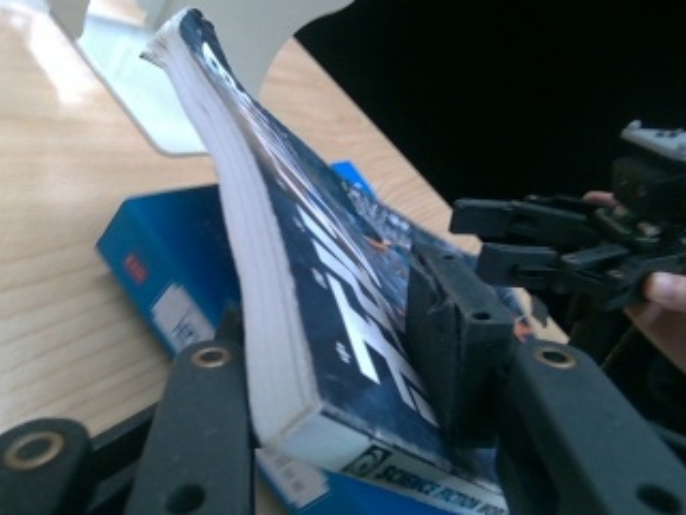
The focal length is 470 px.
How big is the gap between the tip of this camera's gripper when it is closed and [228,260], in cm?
7.8

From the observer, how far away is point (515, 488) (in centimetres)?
7.1

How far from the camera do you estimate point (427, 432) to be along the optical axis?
81 millimetres

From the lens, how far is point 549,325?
50.1cm

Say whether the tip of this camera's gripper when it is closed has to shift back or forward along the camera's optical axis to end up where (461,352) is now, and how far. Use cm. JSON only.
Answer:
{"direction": "back", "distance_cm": 3.5}

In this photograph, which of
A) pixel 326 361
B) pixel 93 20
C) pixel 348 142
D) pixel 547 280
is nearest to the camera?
pixel 326 361

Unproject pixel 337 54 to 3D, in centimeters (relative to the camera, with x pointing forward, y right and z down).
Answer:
(137.2, -2.0, -59.7)

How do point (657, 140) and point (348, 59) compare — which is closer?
point (657, 140)

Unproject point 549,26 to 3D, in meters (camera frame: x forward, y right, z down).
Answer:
(1.067, 0.455, -0.511)

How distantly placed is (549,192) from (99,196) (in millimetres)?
1116

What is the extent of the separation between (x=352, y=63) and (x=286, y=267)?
1387 millimetres

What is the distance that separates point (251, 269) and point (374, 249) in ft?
0.40

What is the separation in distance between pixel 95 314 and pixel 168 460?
0.465ft

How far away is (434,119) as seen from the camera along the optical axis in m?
1.24

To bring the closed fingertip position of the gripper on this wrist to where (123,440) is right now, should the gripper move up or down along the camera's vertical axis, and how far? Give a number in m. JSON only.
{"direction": "down", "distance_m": 0.019}

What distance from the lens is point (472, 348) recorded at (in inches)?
3.08

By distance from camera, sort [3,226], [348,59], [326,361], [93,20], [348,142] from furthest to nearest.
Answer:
[348,59] → [348,142] → [93,20] → [3,226] → [326,361]

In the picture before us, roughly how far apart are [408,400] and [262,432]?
0.103ft

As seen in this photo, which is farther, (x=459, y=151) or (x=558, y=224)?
(x=459, y=151)

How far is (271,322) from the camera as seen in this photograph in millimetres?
73

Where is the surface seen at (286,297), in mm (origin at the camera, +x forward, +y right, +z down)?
(76, -9, 6)

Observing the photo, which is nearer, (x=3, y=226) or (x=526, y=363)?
(x=526, y=363)

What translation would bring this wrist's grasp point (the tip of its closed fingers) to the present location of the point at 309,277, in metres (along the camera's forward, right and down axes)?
(-0.029, -0.006, -0.004)

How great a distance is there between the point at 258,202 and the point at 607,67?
46.05 inches

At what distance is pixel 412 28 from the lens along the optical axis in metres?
1.23

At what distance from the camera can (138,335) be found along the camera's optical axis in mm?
179

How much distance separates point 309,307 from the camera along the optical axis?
77 millimetres
